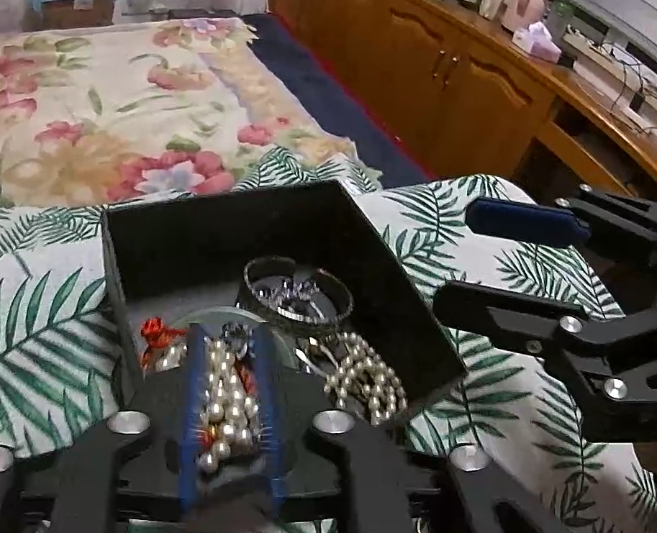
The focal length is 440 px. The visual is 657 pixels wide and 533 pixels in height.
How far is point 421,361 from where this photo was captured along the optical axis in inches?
8.10

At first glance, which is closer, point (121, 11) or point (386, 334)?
point (386, 334)

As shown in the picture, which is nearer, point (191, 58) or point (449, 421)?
point (449, 421)

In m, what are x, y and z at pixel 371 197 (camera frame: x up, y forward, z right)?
(0.051, 0.330, 0.033)

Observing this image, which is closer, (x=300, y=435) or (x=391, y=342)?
(x=300, y=435)

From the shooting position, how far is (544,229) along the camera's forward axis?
18.5cm

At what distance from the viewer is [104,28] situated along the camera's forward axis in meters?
0.984

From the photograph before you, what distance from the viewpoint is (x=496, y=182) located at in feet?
1.378

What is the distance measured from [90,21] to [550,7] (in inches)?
68.08

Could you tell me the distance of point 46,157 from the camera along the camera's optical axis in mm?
610

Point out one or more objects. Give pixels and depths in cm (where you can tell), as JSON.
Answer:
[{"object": "black open box", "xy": [224, 216], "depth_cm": 21.0}, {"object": "pearl necklace", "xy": [224, 407]}, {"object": "pearl strand", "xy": [366, 381]}, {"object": "flowered bedspread", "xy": [30, 111], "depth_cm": 69.0}, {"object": "silver bangle", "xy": [301, 304]}]

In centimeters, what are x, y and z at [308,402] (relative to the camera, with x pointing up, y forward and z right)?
(-2.9, 9.2, -0.3)

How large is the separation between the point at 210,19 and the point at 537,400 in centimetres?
134.0

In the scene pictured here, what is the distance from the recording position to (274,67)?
108.3 cm

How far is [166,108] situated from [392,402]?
0.803 metres

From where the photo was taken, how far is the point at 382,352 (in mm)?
227

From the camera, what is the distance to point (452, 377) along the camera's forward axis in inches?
7.46

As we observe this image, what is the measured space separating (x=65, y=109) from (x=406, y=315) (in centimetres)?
82.6
